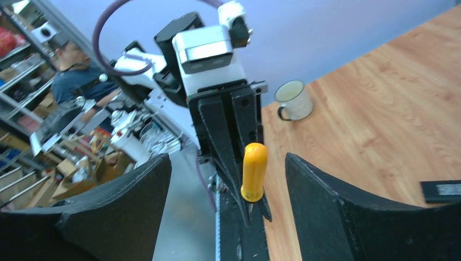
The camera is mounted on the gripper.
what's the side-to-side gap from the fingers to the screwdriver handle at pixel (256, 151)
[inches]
It's 0.9 inches right.
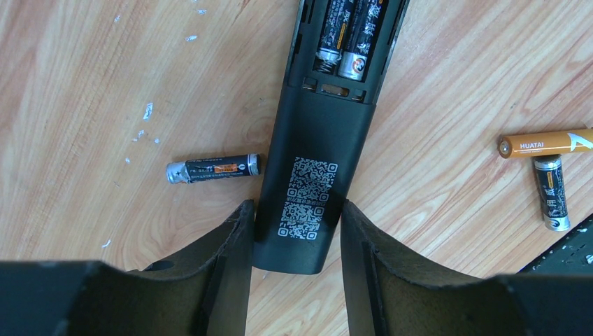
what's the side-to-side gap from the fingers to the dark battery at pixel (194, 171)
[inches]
It's 1.8 inches left.
